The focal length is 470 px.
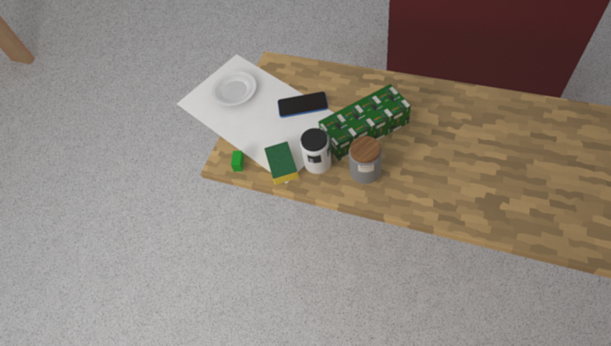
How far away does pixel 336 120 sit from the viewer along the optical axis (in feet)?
4.446

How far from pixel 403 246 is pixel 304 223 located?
50.0 centimetres

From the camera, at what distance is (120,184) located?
2599 mm

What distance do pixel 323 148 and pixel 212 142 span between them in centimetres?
152.9

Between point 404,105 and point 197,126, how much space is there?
1686mm

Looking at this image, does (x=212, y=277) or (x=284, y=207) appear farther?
(x=284, y=207)

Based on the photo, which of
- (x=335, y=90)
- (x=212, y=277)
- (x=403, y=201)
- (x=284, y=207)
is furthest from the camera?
(x=284, y=207)

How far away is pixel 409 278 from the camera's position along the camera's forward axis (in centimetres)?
212.8

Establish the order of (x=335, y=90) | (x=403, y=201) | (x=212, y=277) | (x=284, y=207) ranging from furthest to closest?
(x=284, y=207) > (x=212, y=277) > (x=335, y=90) > (x=403, y=201)

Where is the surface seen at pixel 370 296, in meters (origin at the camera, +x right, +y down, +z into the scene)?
(0.295, 0.559, 2.105)

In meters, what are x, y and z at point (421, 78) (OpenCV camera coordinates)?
(0.379, -0.308, 1.515)

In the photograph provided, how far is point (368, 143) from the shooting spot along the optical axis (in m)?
1.256

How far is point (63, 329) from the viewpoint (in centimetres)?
219.1

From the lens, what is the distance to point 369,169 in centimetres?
125.7

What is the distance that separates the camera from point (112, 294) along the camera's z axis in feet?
7.399

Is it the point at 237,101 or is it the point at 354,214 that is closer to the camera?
the point at 354,214

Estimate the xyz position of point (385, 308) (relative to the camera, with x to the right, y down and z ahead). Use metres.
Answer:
(0.357, 0.603, 2.068)

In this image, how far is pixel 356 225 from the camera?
229.9 centimetres

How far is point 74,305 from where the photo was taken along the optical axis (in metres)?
2.246

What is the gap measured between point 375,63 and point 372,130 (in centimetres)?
163.4

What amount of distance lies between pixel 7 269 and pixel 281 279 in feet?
4.697

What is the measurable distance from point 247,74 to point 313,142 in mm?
467

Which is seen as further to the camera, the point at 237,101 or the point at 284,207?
the point at 284,207
